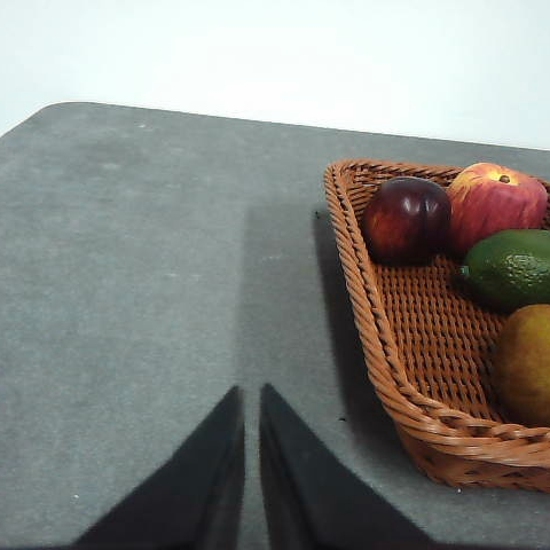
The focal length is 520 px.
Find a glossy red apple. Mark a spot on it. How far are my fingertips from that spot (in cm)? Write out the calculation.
Where the fingertips would meet: pixel (257, 400), depth: about 12.3 cm
Glossy red apple: pixel (406, 218), depth: about 36.1 cm
Forward = object depth - fingertip depth = 36.1 - 12.3 = 23.8 cm
Right of the fingertips: about 10.5 cm
Down from the fingertips: about -7.0 cm
Distance = sqrt(forward^2 + right^2 + down^2) = sqrt(23.8^2 + 10.5^2 + (-7.0)^2) = 26.9 cm
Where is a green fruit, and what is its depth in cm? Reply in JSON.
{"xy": [517, 268], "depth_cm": 32.5}
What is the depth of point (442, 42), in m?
0.644
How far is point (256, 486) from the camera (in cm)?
23.2
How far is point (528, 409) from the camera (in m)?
0.248
